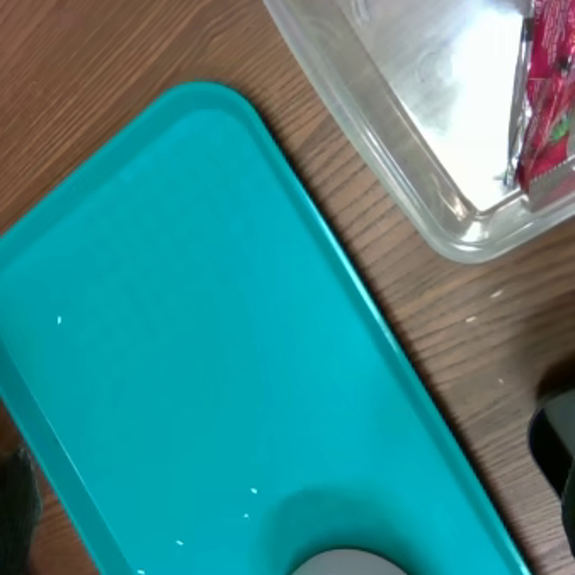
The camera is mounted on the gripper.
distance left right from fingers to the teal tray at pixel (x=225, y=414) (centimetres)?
5.2 to the left

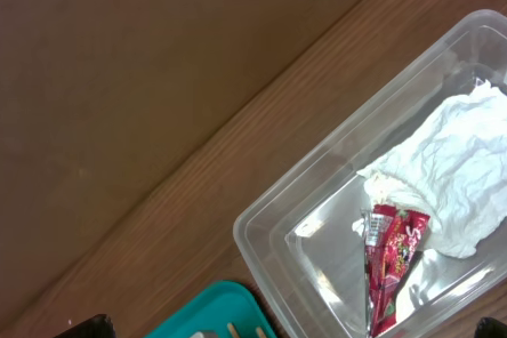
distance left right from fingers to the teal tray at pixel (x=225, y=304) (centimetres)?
8.9 to the left

